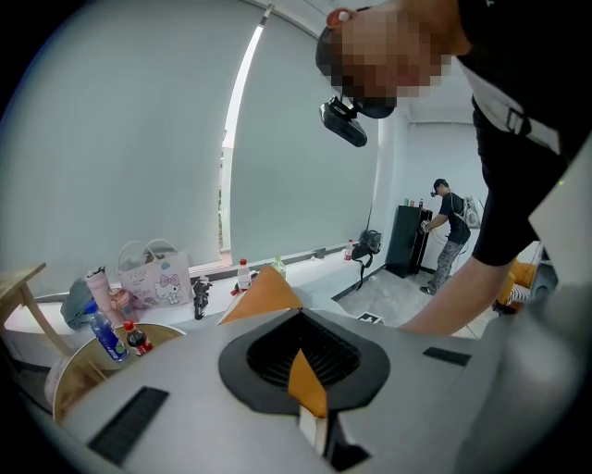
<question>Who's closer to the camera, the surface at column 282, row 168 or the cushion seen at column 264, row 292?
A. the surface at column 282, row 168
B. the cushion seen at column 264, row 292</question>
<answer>B</answer>
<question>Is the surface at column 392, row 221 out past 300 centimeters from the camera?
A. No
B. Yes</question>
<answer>A</answer>
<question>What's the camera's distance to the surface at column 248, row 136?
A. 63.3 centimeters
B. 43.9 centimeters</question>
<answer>A</answer>
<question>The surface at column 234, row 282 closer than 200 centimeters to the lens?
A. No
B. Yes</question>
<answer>B</answer>
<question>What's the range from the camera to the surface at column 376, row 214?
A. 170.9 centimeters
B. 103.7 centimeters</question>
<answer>A</answer>
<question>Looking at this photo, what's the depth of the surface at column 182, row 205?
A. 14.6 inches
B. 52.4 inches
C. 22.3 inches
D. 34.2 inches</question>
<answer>C</answer>
